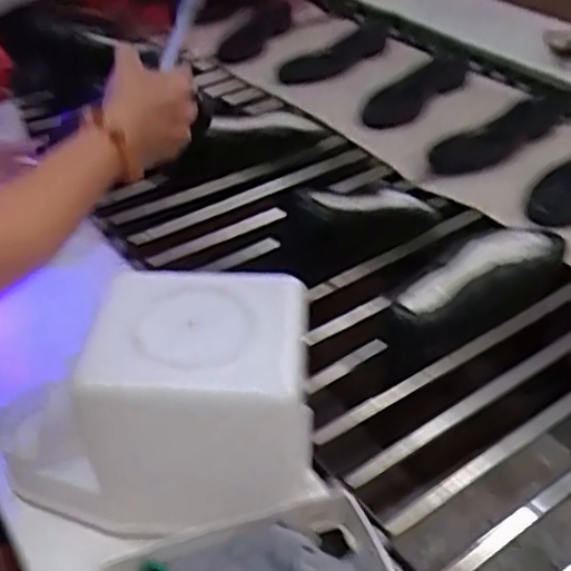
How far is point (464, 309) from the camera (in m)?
0.717
